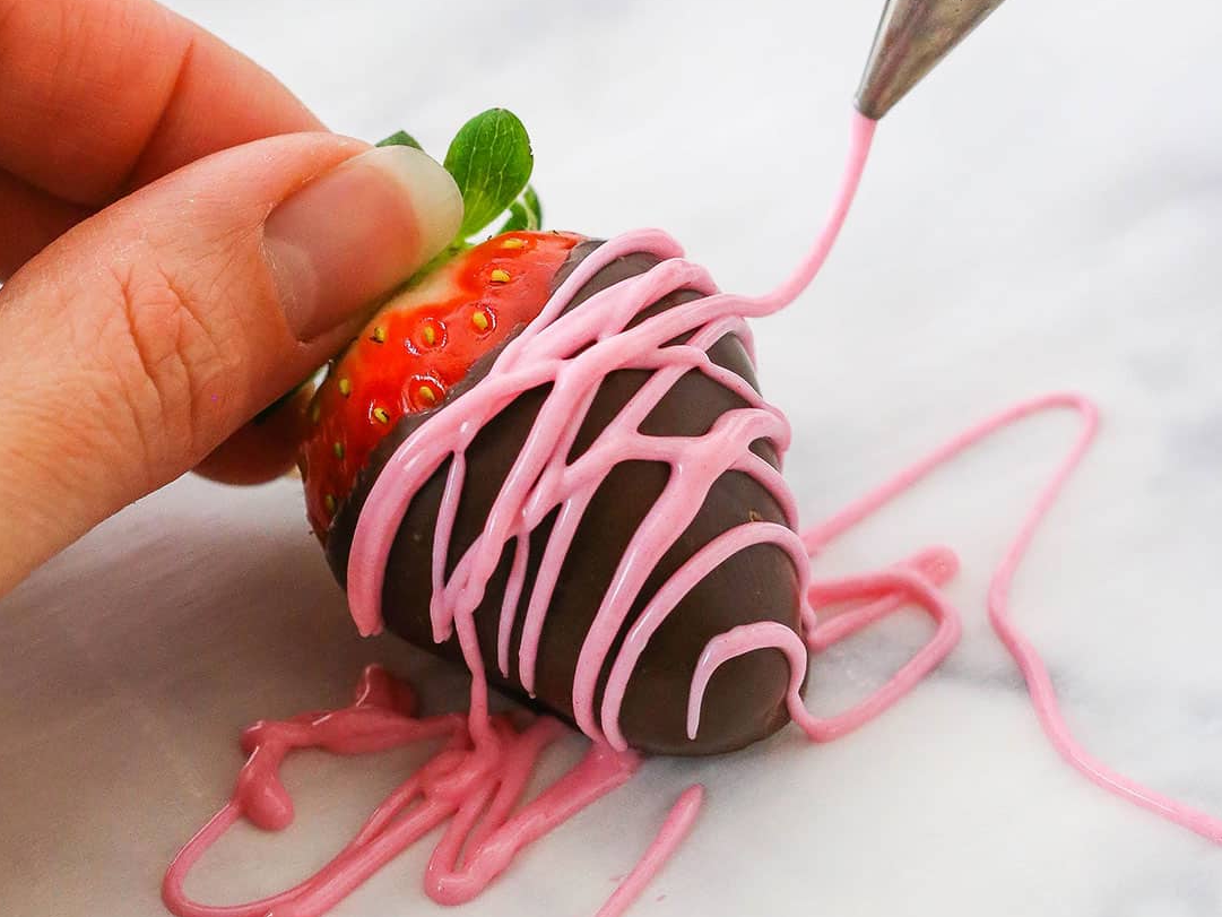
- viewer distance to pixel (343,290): 0.29 m
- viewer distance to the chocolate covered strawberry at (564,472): 0.28 m
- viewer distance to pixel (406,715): 0.30 m
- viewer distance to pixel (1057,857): 0.29 m
